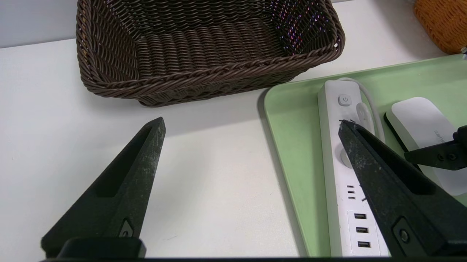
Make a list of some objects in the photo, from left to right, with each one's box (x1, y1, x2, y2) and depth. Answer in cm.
dark brown wicker basket: [77, 0, 345, 107], 36.8 cm
green tray: [265, 55, 467, 257], 34.2 cm
white power strip: [318, 81, 389, 257], 24.9 cm

